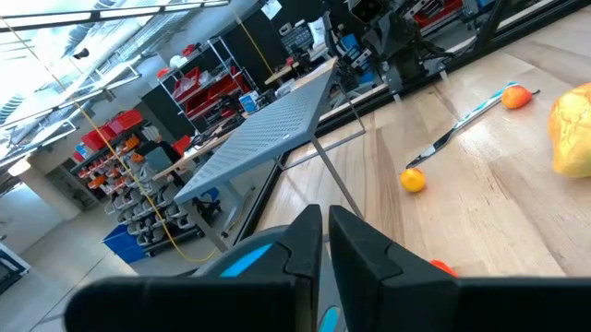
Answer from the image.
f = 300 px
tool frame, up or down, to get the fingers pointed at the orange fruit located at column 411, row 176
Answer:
down
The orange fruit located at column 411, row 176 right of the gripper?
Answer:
yep
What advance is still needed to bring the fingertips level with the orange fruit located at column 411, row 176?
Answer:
10.2 inches
